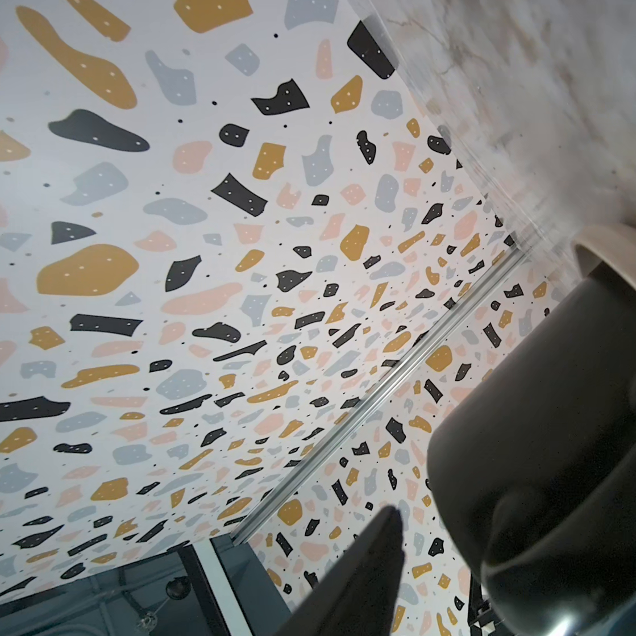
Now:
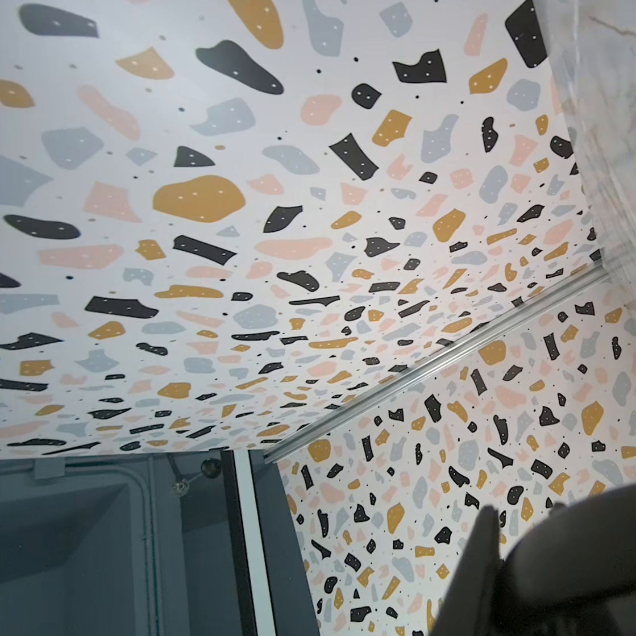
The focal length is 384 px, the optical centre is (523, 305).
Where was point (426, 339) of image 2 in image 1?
[370, 364]
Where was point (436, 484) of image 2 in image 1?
[416, 501]
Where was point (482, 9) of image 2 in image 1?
[323, 36]
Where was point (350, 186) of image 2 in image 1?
[244, 224]
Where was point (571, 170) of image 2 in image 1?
[456, 165]
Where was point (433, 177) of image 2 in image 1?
[325, 198]
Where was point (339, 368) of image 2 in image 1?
[288, 418]
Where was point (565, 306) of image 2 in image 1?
[495, 294]
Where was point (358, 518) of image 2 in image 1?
hidden
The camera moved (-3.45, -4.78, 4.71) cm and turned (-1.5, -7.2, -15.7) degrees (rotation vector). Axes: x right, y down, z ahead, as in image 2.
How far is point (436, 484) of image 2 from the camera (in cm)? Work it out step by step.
Same point in image 1: (416, 501)
Lens distortion: small, but non-square pixels can throw off triangulation
Depth by eye ≈ 85.9 cm
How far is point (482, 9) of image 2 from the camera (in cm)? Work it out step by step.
Same point in image 1: (323, 36)
Lens distortion: small, but non-square pixels can throw off triangulation
Depth by eye ≈ 30.0 cm
